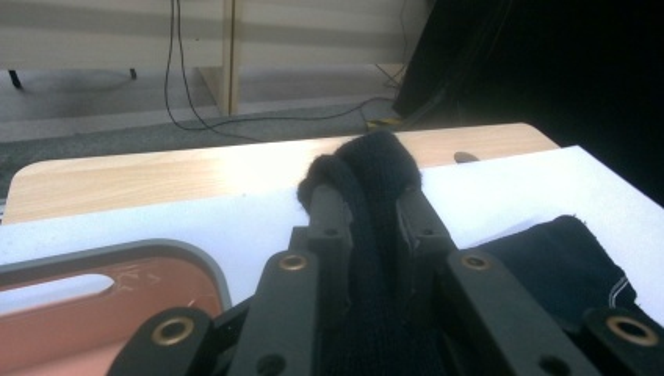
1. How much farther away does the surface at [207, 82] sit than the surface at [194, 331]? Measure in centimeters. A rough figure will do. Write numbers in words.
One hundred sixty-one centimetres.
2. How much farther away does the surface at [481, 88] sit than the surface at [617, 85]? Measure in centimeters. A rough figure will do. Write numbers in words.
Forty-three centimetres.
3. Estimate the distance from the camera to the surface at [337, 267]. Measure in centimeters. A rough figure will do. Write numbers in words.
Eight centimetres.
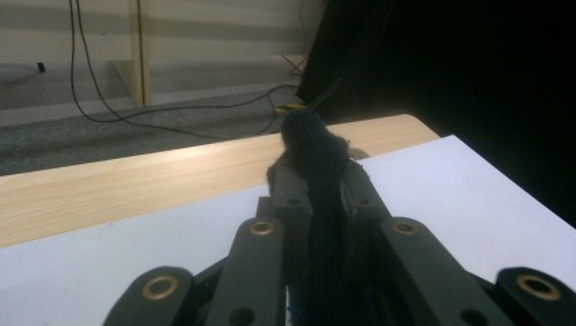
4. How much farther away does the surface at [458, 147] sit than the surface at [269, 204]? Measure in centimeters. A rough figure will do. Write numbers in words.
Forty-seven centimetres.
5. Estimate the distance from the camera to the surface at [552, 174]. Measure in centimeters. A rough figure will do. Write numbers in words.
Ninety-three centimetres.
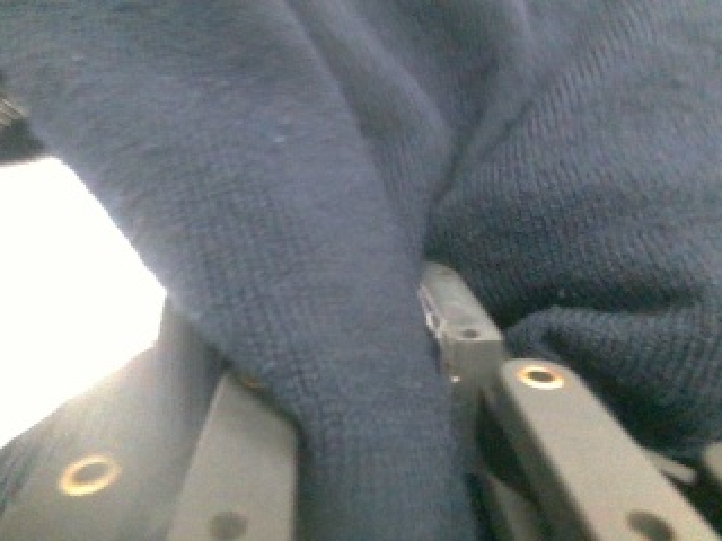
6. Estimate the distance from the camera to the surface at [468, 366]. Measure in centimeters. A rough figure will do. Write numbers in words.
Eight centimetres.
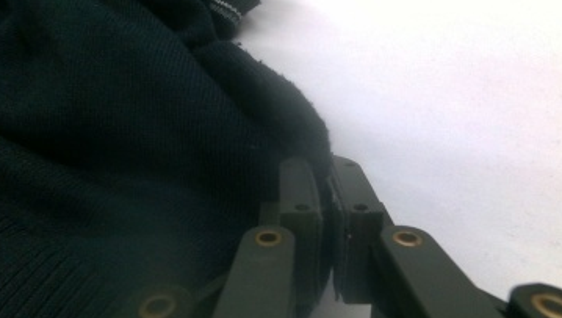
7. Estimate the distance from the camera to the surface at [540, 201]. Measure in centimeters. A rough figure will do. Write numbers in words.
Thirteen centimetres.
